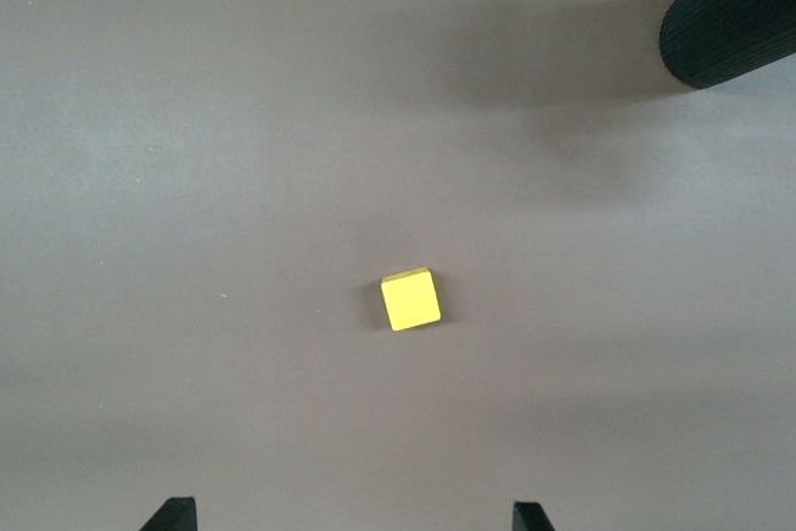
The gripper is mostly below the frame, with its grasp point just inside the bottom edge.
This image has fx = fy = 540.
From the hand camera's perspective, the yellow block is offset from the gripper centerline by 4.3 centimeters up.
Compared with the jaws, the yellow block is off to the right.
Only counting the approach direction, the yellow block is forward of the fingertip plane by 36.6 centimeters.
